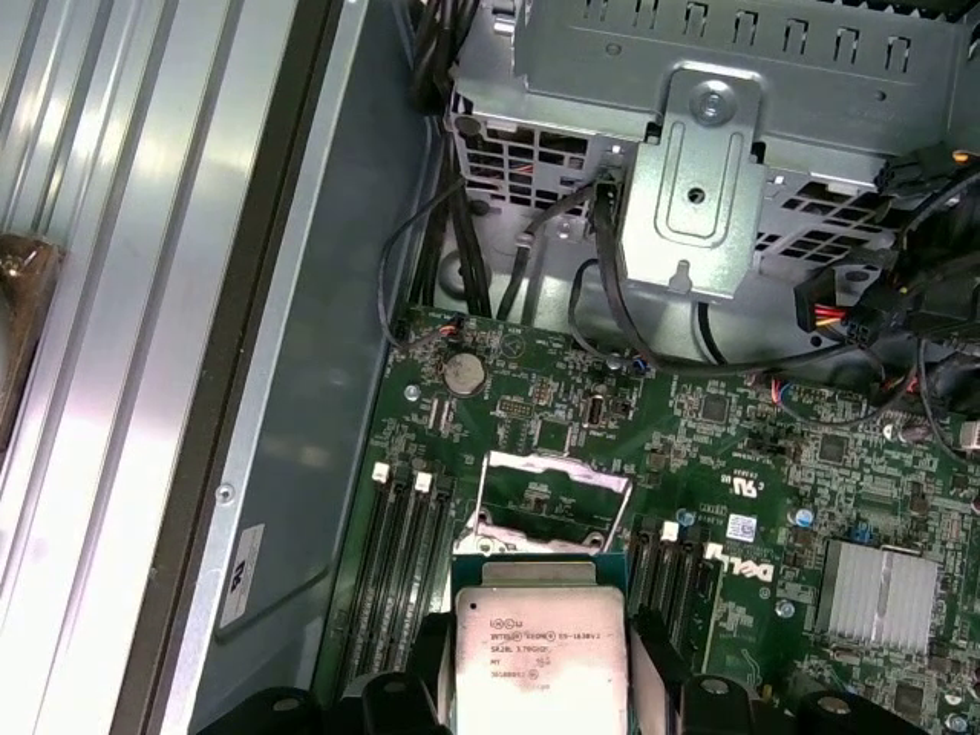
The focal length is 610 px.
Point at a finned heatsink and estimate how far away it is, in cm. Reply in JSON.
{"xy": [881, 588], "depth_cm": 27.4}
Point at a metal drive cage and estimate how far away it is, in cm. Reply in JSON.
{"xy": [712, 170], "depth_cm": 22.2}
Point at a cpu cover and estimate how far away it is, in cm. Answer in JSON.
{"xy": [490, 503], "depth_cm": 29.4}
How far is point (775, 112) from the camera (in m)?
0.225
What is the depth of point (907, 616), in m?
0.272
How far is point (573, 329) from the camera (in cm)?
28.3
